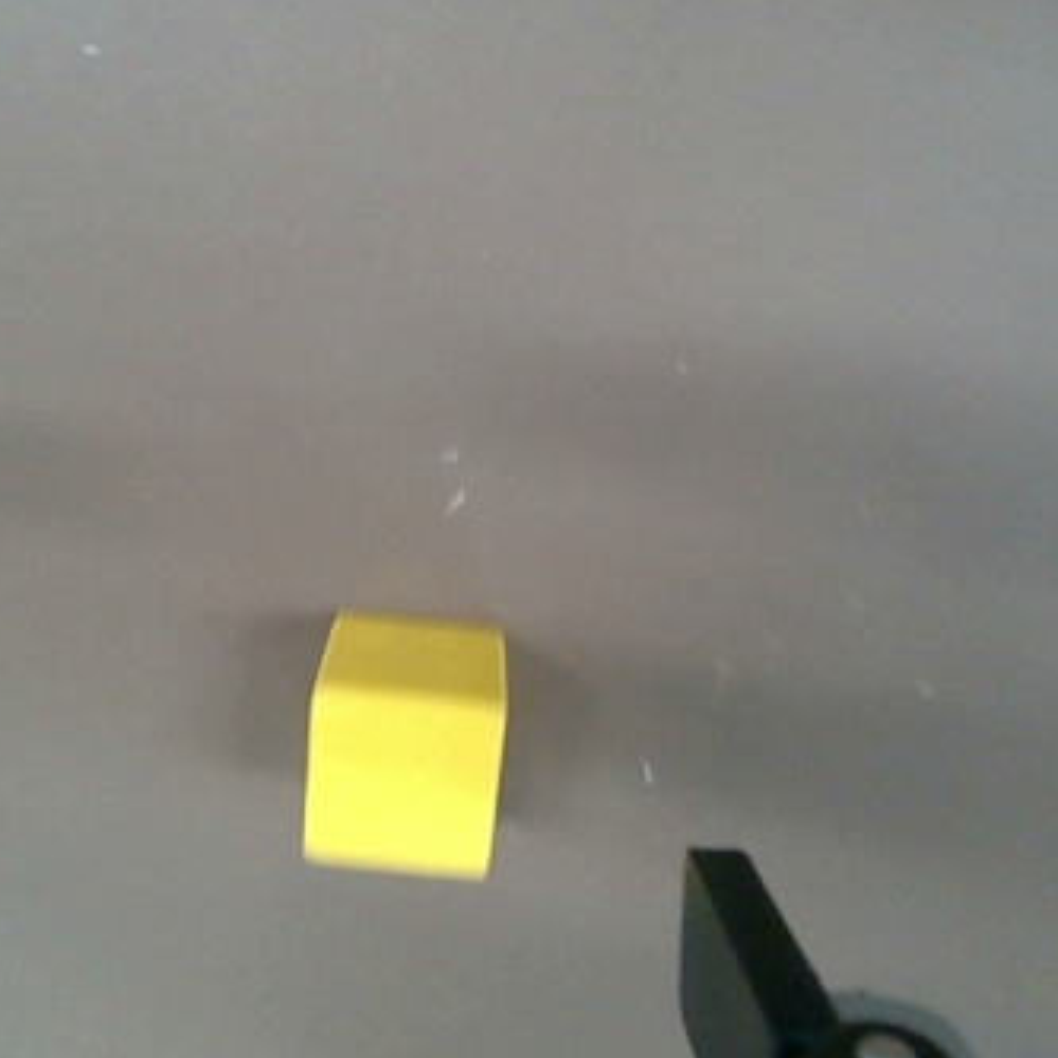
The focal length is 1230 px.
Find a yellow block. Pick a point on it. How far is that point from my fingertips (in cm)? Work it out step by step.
Where the fingertips would meet: pixel (333, 878), depth ~ 16.4 cm
Yellow block: pixel (411, 694), depth ~ 31.5 cm
Ahead = object depth - fingertip depth = 31.5 - 16.4 = 15.1 cm
Right of the fingertips ~ 1.0 cm
Down from the fingertips ~ 0.8 cm
Distance = sqrt(ahead**2 + right**2 + down**2) = sqrt(15.1**2 + 1.0**2 + 0.8**2) = 15.2 cm
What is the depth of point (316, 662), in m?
0.363
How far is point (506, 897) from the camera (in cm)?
38.0
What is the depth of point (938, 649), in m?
0.351
